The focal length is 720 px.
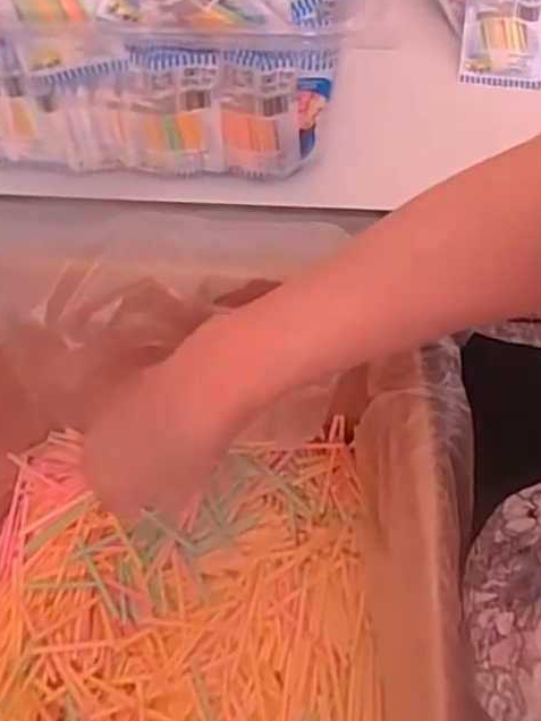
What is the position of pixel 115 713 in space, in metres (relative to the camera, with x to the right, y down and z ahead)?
(-0.093, 0.205, 0.452)

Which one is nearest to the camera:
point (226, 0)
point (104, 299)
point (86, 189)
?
point (226, 0)

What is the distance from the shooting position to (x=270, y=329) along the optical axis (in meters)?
0.340

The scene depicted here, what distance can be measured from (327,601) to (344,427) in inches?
4.60

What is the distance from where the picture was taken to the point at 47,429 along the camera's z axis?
55.8 centimetres

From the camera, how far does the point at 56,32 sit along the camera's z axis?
384 millimetres

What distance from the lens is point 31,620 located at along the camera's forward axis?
1.596 ft

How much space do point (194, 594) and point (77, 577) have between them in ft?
0.270

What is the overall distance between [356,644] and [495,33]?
1.542ft

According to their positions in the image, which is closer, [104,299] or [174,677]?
[104,299]

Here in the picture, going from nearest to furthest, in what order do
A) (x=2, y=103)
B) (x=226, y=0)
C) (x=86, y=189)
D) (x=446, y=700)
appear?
(x=446, y=700)
(x=226, y=0)
(x=2, y=103)
(x=86, y=189)

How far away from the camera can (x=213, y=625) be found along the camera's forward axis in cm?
48.6

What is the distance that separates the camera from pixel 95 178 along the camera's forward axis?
0.487 meters

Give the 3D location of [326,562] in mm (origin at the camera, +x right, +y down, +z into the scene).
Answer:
(35, 128, 486)

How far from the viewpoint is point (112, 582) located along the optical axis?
0.510m

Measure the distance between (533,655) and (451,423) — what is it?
11.1 centimetres

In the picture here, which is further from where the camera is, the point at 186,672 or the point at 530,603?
the point at 186,672

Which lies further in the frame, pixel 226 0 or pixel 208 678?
pixel 208 678

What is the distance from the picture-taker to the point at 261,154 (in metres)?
0.465

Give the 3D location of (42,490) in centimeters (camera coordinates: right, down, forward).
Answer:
(-16.3, 9.0, 52.2)

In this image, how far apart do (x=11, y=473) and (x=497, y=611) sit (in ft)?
1.109

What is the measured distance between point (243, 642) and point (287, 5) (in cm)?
39.3

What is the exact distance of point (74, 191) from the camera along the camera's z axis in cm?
48.9
